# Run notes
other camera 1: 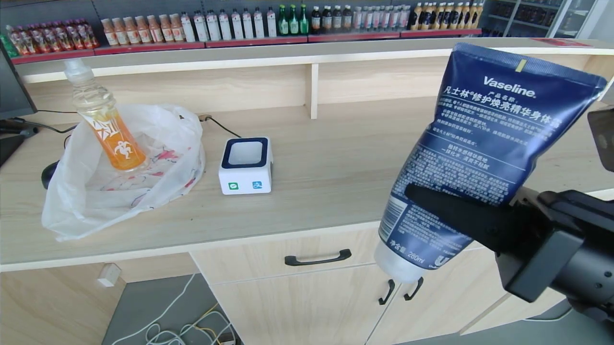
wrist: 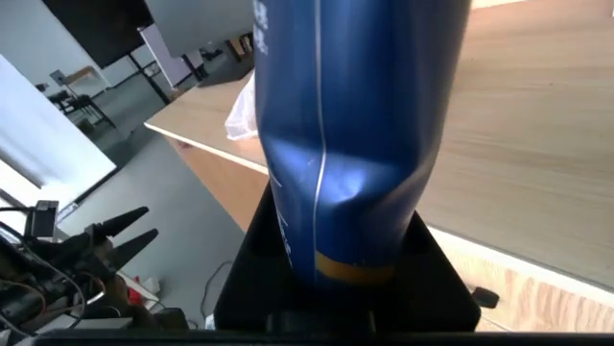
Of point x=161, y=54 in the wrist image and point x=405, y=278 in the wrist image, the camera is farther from point x=161, y=54 in the wrist image.
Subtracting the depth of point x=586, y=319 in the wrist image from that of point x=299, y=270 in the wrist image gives -159 mm.
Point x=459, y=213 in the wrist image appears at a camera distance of 311 mm.
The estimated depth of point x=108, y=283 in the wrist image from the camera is 456 mm.
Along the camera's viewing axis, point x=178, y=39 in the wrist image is 1129 mm out.
